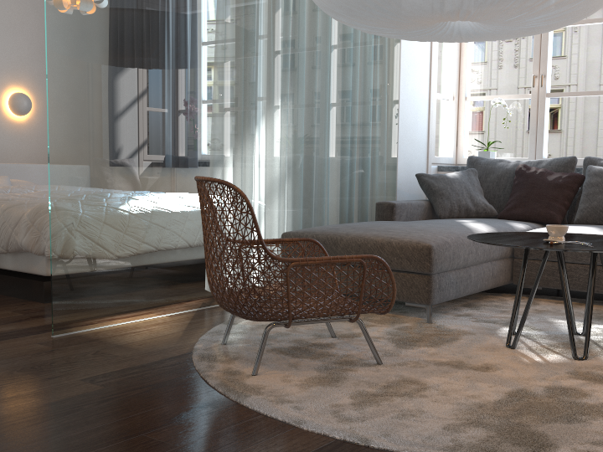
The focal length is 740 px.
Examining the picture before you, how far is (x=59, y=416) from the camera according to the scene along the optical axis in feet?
7.36

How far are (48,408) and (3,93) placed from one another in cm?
494

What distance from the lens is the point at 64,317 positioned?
10.9 feet

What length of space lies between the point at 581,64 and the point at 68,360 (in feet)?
207

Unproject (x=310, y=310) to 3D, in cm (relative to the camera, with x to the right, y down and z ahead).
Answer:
(3, 31, 268)

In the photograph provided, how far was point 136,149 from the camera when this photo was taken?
3.60 m

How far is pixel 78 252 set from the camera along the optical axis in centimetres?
337

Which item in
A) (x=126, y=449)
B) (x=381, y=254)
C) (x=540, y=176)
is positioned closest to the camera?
(x=126, y=449)

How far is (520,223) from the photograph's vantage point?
4.72 m

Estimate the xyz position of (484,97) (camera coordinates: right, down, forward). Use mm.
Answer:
(1500, -1052, 6033)

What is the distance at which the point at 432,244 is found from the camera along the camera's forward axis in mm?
3602

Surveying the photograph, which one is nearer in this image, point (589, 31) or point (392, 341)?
point (392, 341)

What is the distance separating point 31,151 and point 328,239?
391 centimetres

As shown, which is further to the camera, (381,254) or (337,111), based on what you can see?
(337,111)

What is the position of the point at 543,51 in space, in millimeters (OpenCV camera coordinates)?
(1878, -1352, 5693)

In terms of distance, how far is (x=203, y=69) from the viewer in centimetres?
391

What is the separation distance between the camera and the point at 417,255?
11.9ft

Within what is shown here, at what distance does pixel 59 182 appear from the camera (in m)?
3.28

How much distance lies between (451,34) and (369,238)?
1.13 metres

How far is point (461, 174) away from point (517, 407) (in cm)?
313

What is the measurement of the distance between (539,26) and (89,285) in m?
2.43

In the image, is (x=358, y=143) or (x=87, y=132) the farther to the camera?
(x=358, y=143)

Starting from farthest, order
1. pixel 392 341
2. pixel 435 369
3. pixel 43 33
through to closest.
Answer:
pixel 43 33 → pixel 392 341 → pixel 435 369
